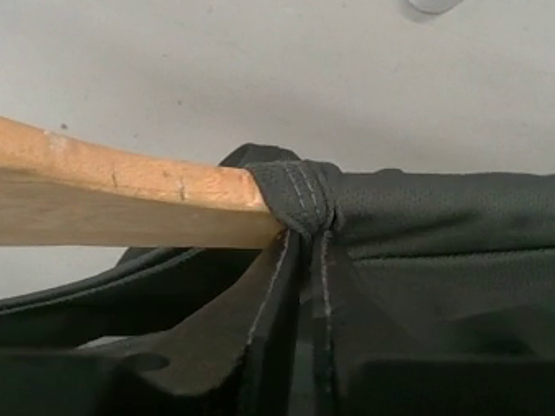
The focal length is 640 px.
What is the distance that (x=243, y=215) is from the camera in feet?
0.478

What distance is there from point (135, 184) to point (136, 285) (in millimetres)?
47

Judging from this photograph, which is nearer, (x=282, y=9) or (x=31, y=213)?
(x=31, y=213)

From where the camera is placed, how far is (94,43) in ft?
1.818

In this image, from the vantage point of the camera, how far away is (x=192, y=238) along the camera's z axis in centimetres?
15.1

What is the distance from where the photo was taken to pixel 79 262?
501mm

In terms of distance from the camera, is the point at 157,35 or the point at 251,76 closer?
the point at 251,76

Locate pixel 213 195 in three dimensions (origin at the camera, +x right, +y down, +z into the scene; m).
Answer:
(-0.014, -0.003, 0.142)

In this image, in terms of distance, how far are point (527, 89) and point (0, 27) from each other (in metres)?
0.468

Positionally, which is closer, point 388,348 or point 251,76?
point 388,348

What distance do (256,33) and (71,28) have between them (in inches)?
7.04

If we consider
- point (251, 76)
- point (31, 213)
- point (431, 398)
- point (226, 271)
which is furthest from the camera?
point (251, 76)

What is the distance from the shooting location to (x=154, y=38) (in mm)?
533

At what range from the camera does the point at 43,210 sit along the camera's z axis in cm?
13.7

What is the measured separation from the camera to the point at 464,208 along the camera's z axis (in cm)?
16.4

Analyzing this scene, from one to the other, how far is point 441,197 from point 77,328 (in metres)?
0.106

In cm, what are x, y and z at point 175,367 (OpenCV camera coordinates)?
(-1.1, 1.8, 7.6)

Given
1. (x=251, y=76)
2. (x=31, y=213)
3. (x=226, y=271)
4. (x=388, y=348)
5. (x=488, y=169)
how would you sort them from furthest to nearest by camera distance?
1. (x=251, y=76)
2. (x=488, y=169)
3. (x=226, y=271)
4. (x=31, y=213)
5. (x=388, y=348)

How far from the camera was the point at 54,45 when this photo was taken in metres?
0.570

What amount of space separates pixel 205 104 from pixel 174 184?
1.205 feet

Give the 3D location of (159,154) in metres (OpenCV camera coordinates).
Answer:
(-0.089, -0.041, 0.500)

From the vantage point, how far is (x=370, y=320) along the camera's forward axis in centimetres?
9.4
